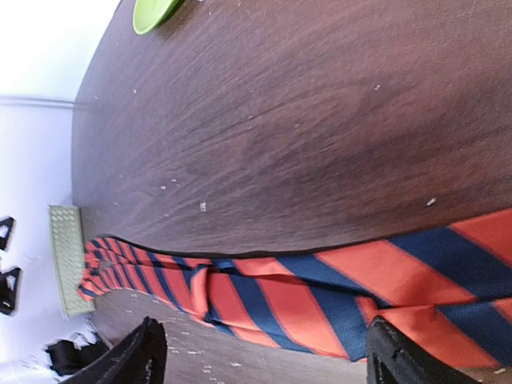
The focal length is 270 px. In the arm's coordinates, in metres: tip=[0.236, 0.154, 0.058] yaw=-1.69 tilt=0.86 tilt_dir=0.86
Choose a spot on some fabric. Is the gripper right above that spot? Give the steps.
Fabric: at (438, 283)
Going straight down, the gripper lands at: (323, 303)
Gap right in the picture ≈ 0.053 m
Gap up in the picture ≈ 0.015 m
Picture right, in the arm's axes = (cos(yaw), sin(yaw)) = (cos(-1.69), sin(-1.69)) = (-0.119, -0.993)
Picture up, in the arm's axes = (-sin(yaw), cos(yaw)) = (0.993, -0.119)
Move = gap right × picture right + gap up × picture up = 0.053 × (-0.119, -0.993) + 0.015 × (0.993, -0.119) = (0.009, -0.054) m
Target = tip + move = (0.236, 0.154) + (0.009, -0.054) = (0.245, 0.100) m
Distance to move = √(0.009² + (-0.054)²) = 0.055 m
Lined up (within 0.02 m)? 0.055 ≥ 0.02, so no
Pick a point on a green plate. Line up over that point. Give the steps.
Green plate: at (150, 12)
Going straight down, the gripper lands at: (323, 303)
Gap right in the picture ≈ -0.215 m
Gap up in the picture ≈ 0.284 m
Picture right, in the arm's axes = (cos(yaw), sin(yaw)) = (cos(-1.69), sin(-1.69)) = (-0.119, -0.993)
Picture up, in the arm's axes = (-sin(yaw), cos(yaw)) = (0.993, -0.119)
Move = gap right × picture right + gap up × picture up = -0.215 × (-0.119, -0.993) + 0.284 × (0.993, -0.119) = (0.308, 0.180) m
Target = tip + move = (0.236, 0.154) + (0.308, 0.180) = (0.544, 0.334) m
Distance to move = √(0.308² + 0.180²) = 0.357 m
Lined up before moving (within 0.02 m)? 0.357 ≥ 0.02, so no
